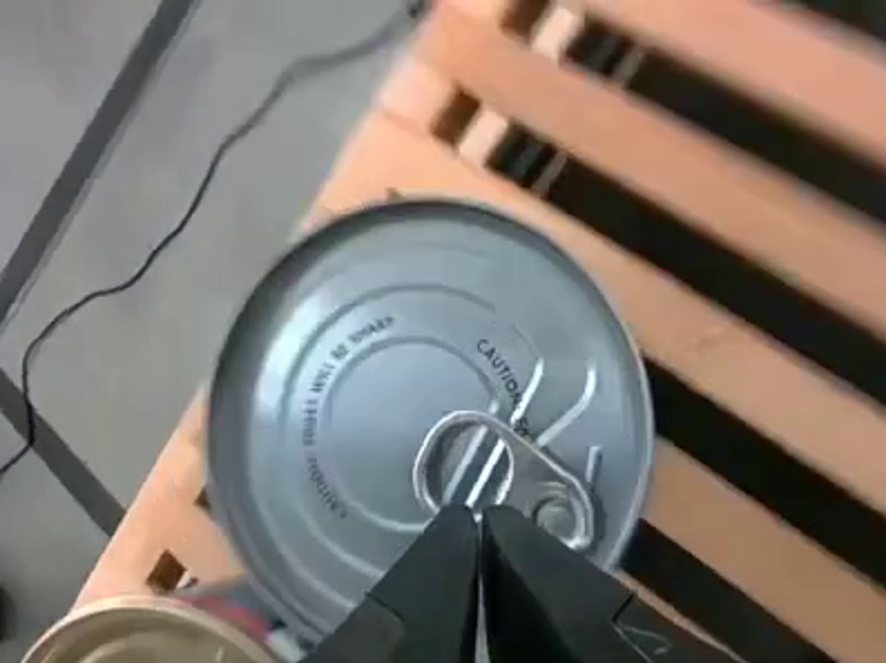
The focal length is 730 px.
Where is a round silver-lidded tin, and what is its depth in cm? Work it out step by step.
Pixel: (422, 315)
Edge pixels: (209, 456), (636, 351)
Size in pixels = √((636 − 209)² + (456 − 351)²) = 440 px
True size ≈ 7.5 cm
Depth = focal length × true size ÷ size in pixels = 730 × 7.5 ÷ 440 = 12.4 cm
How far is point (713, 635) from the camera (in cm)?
14.2
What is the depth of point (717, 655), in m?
0.063
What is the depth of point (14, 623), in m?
1.535
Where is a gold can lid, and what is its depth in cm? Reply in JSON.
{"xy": [141, 644], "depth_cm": 14.9}
